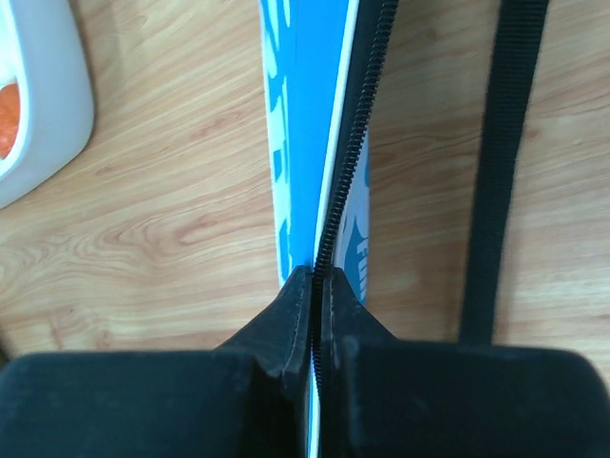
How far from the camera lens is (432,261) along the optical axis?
0.860 ft

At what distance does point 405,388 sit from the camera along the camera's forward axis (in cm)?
3.2

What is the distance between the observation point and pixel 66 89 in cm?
36.3

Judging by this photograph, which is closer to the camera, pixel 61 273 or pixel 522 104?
pixel 522 104

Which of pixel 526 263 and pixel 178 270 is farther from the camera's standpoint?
pixel 178 270

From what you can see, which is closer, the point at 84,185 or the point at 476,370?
the point at 476,370

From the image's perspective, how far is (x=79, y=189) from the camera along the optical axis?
1.416ft

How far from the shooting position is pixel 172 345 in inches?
15.30

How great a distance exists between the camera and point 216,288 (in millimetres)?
354

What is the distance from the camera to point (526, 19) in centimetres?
22.0

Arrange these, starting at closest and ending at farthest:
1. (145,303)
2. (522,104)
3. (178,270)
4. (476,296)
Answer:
(522,104) < (476,296) < (178,270) < (145,303)

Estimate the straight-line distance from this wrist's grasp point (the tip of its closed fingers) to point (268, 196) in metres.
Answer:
0.177

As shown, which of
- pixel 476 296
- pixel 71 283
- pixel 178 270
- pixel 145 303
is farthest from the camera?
pixel 71 283

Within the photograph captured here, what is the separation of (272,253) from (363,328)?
238 mm

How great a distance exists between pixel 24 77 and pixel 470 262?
1.173 ft

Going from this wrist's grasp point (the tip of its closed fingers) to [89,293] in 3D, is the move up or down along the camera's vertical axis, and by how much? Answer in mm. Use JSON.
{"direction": "down", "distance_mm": 52}

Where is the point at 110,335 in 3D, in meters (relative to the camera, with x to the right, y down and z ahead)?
(-0.204, 0.112, 0.434)

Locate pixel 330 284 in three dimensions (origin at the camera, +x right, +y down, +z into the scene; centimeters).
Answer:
(0.7, 1.6, 11.9)

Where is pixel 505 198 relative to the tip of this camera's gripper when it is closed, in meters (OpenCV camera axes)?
(0.119, -0.035, 0.086)

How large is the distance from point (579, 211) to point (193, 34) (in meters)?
0.308

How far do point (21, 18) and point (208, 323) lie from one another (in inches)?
11.43

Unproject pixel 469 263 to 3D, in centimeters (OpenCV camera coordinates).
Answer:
(10.2, 2.2, 25.1)

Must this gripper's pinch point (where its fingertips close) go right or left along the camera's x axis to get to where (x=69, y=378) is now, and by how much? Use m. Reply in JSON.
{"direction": "left", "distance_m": 0.017}

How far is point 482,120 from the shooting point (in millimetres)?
239

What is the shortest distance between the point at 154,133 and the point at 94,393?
0.371m

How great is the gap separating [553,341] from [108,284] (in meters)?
0.397

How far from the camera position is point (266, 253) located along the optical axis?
1.065ft
